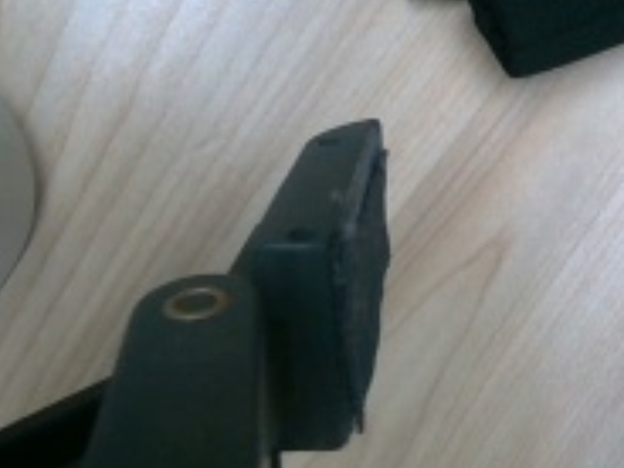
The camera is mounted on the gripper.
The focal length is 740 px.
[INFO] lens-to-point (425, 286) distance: 16.0 cm
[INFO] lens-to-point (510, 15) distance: 14.2 cm
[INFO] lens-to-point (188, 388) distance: 6.8 cm
